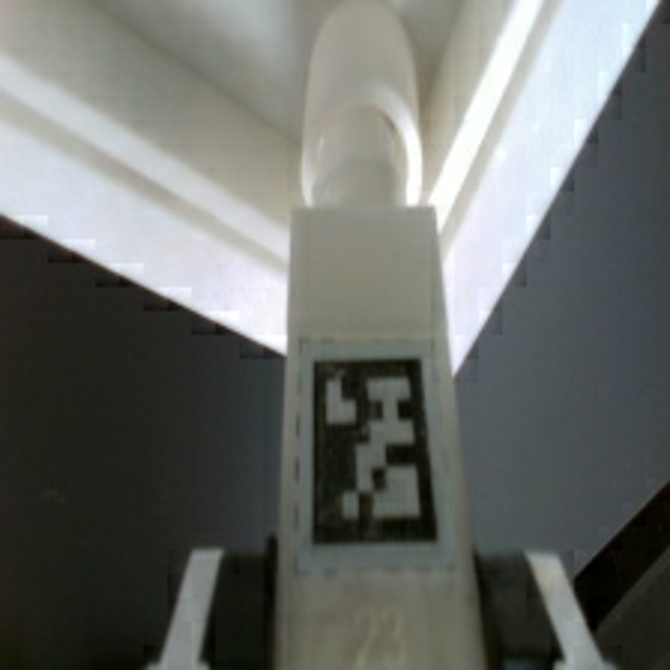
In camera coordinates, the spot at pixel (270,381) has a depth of 0.21 m.
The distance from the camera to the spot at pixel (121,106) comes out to 0.13 m.
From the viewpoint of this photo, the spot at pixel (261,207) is 0.13 m away.
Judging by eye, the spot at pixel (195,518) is 0.26 m from the camera.
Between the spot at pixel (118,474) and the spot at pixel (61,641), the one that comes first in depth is the spot at pixel (118,474).
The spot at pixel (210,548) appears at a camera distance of 0.27 m.
